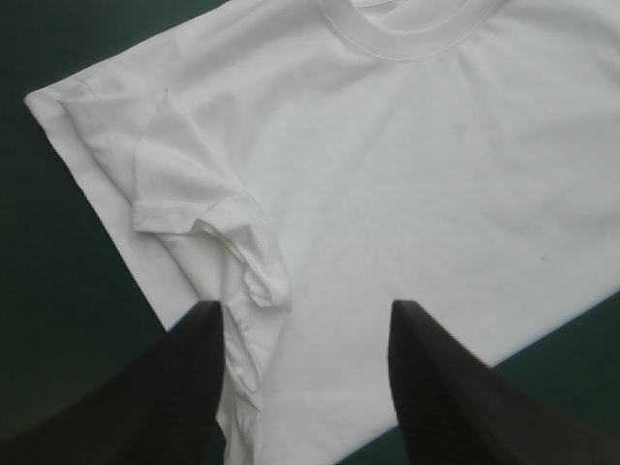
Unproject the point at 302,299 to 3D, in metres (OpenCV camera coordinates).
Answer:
(-0.002, 0.061, 0.320)

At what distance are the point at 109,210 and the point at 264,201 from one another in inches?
4.05

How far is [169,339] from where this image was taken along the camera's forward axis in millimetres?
95

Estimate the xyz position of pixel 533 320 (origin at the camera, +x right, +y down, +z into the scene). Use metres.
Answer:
(0.156, 0.077, 0.333)

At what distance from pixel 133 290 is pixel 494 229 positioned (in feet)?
0.823

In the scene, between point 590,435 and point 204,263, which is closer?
point 590,435

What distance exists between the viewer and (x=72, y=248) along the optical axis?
1.036ft

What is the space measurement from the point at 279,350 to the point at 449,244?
0.138m

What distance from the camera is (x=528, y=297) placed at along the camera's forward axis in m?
0.335

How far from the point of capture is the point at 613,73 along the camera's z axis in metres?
0.366

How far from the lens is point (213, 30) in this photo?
350 mm

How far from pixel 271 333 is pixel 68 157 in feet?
0.590

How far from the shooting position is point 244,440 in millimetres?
287

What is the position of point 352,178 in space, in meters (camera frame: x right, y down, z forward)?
(0.033, -0.021, 0.338)

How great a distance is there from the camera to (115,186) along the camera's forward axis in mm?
324

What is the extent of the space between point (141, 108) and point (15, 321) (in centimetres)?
15.7

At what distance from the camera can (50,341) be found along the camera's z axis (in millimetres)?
305

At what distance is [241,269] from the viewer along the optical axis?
0.306m

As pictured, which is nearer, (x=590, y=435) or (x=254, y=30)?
(x=590, y=435)

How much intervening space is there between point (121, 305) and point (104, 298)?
12 mm
